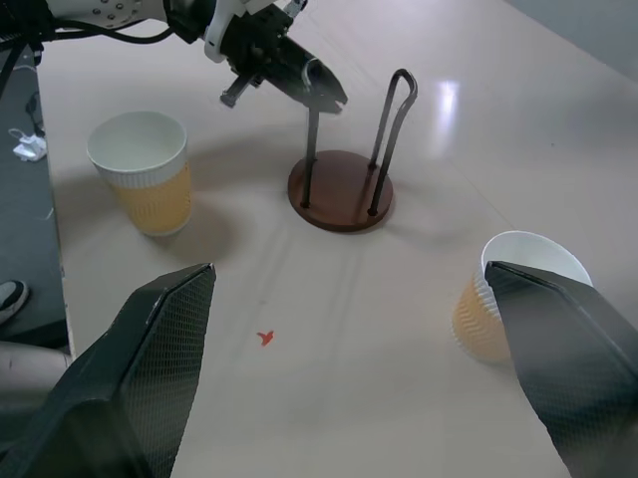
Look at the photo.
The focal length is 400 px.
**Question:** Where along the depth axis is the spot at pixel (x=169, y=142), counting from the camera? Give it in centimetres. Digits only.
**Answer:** 31.3

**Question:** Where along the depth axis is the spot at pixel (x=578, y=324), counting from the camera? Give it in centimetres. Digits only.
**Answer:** 6.9

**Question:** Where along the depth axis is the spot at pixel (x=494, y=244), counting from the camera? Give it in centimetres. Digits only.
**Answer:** 27.3

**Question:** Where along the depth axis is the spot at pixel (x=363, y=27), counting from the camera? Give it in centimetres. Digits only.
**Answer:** 64.4

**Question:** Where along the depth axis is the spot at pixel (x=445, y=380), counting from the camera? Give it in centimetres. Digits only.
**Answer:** 29.4

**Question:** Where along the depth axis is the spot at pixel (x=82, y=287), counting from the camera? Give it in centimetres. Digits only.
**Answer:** 31.3

